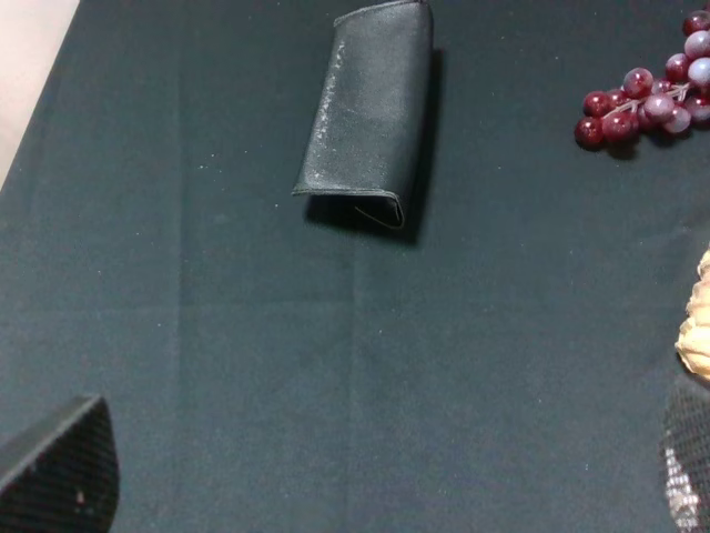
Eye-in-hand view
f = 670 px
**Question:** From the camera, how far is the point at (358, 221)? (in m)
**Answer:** 0.426 m

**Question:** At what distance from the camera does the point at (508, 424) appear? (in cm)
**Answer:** 35.6 cm

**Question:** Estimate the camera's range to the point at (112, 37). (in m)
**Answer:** 0.520 m

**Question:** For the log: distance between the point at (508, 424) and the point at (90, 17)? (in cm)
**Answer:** 43.7 cm

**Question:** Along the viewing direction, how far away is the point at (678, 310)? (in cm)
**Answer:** 39.0 cm

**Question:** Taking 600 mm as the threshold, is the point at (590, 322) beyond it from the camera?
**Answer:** no

